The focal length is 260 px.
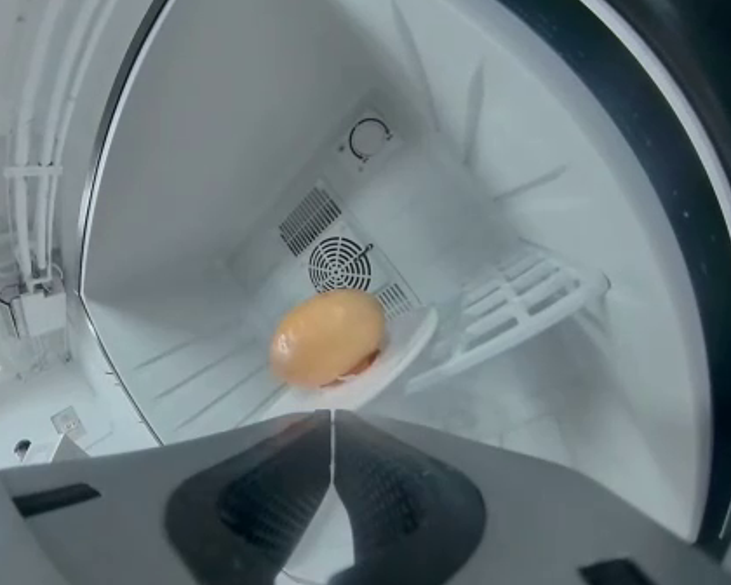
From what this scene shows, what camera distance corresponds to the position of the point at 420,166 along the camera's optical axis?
0.253 metres

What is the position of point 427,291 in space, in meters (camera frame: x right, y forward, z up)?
(0.068, 0.288, 0.001)

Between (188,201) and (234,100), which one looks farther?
(188,201)

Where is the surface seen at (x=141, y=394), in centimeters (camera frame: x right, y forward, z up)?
(-23.5, 21.5, -11.2)

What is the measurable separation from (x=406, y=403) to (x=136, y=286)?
0.376m

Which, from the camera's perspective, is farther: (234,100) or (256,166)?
(256,166)

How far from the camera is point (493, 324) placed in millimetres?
128

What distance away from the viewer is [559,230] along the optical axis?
108 mm

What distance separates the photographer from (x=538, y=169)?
0.087 m

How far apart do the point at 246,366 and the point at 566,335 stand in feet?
1.284

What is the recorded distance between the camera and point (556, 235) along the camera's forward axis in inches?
4.66

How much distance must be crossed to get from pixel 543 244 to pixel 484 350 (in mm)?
88

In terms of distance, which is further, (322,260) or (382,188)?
(322,260)

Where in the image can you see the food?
[329,336]

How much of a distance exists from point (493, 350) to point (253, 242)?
337mm

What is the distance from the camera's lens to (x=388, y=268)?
0.295 m

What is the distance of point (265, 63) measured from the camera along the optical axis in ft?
0.466

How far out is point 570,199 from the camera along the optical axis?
0.080 m
